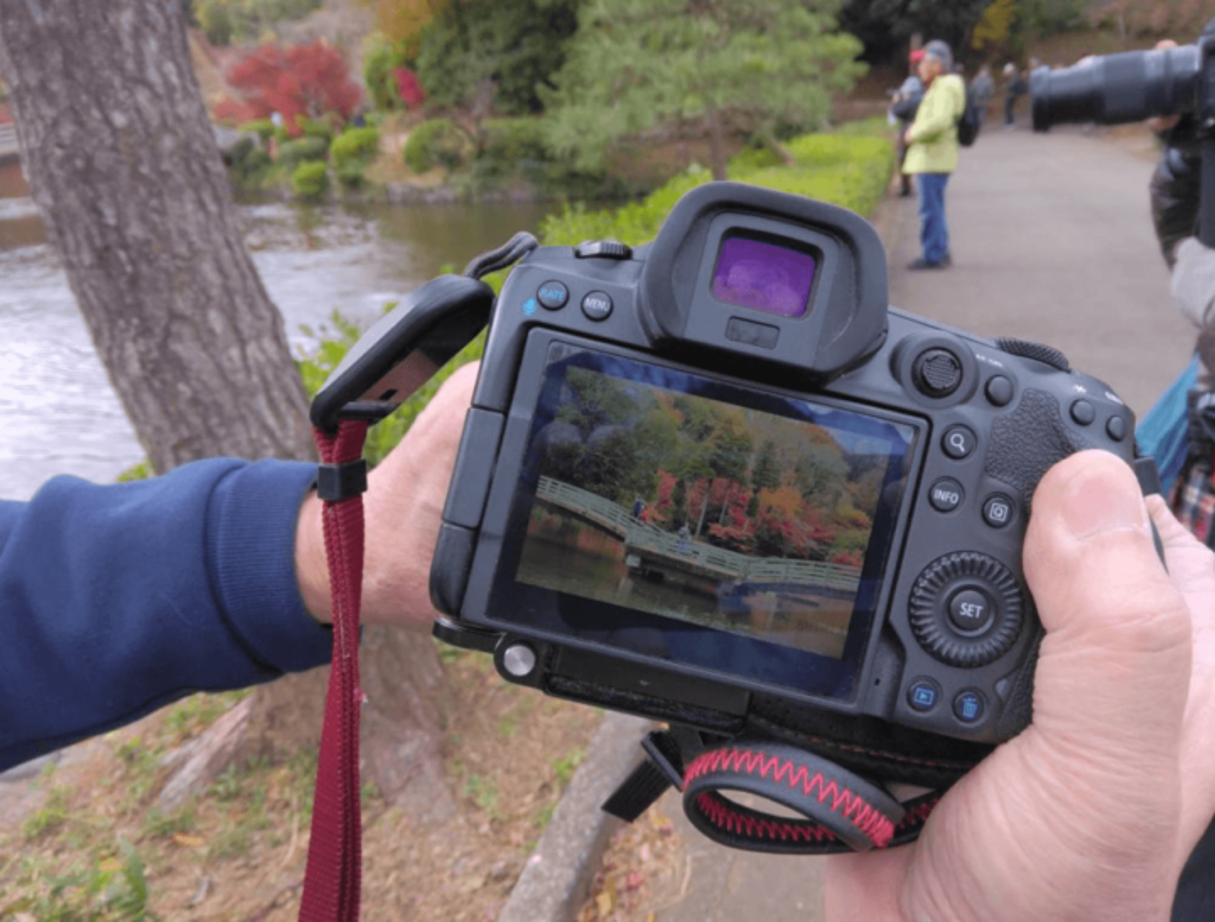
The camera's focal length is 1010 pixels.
Question: What's the minimum gripper opening that fits around the black camera lens at column 1116, row 88? In meters, please.
Answer: 0.09 m

